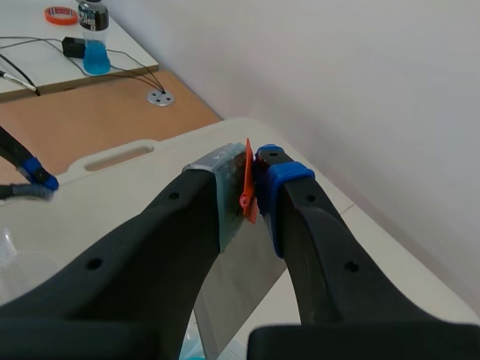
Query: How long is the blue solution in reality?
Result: 90mm.
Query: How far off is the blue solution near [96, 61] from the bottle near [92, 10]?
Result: 150mm.
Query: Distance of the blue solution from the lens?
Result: 937mm.
